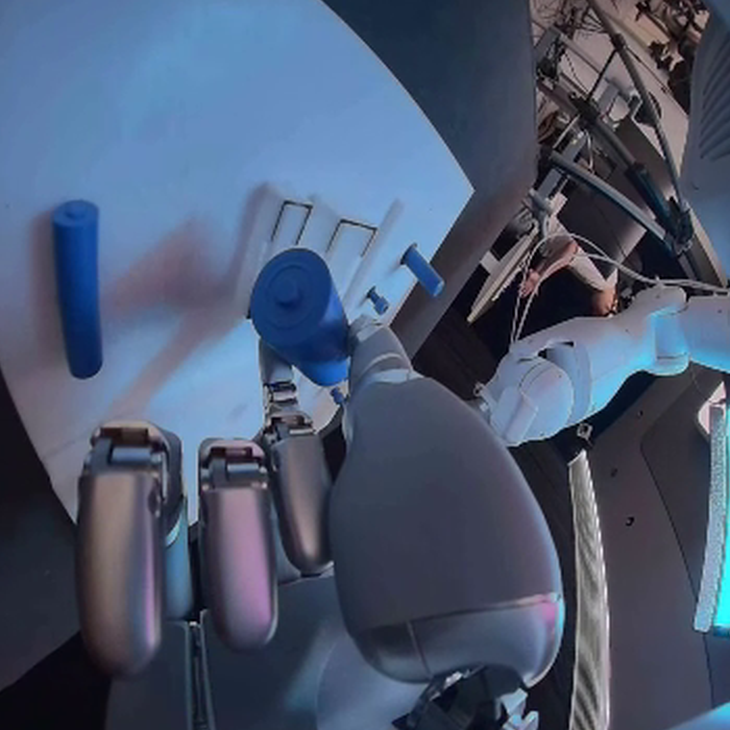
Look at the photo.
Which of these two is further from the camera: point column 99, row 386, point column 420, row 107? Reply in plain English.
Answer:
Of point column 99, row 386 and point column 420, row 107, the one farther from the camera is point column 420, row 107.
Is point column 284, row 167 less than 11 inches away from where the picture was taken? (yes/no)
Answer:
yes
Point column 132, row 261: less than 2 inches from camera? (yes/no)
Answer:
no
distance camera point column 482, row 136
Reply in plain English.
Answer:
Looking through the camera, point column 482, row 136 is about 9.3 inches away.
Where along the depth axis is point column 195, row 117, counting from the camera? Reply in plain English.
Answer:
Point column 195, row 117 appears at a camera distance of 2.8 inches.
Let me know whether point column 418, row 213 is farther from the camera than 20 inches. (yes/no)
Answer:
no
